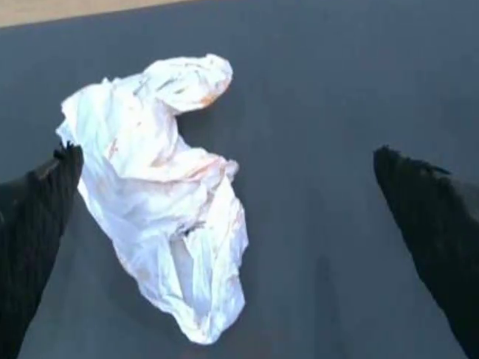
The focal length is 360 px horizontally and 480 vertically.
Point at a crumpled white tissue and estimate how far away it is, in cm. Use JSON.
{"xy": [164, 187], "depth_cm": 13.7}
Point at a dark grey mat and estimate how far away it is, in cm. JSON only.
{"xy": [363, 77], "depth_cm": 18.7}
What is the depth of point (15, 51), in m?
0.188
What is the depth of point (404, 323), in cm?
13.5
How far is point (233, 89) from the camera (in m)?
0.180
